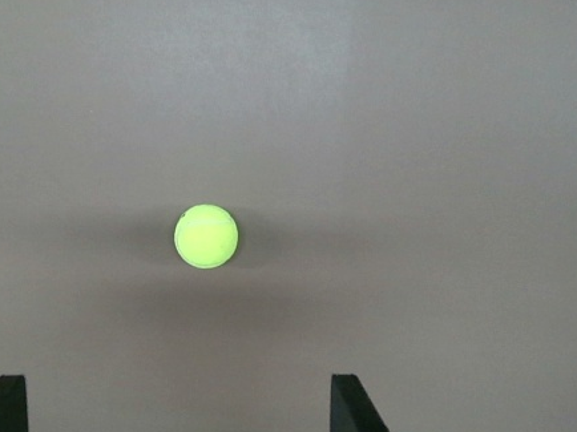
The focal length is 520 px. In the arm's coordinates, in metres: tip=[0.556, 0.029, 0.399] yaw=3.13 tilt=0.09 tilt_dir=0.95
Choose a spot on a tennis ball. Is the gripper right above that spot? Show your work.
Tennis ball: pixel (206, 231)
Spot straight below the gripper: (222, 187)
Offset right in the picture ≈ -0.011 m
Offset up in the picture ≈ -0.021 m
Picture right, in the arm's axes = (cos(yaw), sin(yaw)) = (cos(3.13), sin(3.13)) = (-1.000, 0.012)
Picture up, in the arm's axes = (-sin(yaw), cos(yaw)) = (-0.012, -1.000)
Move = offset right × picture right + offset up × picture up = -0.011 × (-1.000, 0.012) + (-0.021) × (-0.012, -1.000) = (0.011, 0.021) m
New position = tip + move = (0.556, 0.029) + (0.011, 0.021) = (0.567, 0.050) m
Distance to move = √(0.011² + 0.021²) = 0.024 m
Lined up (within 0.02 m)? 0.024 ≥ 0.02, so no
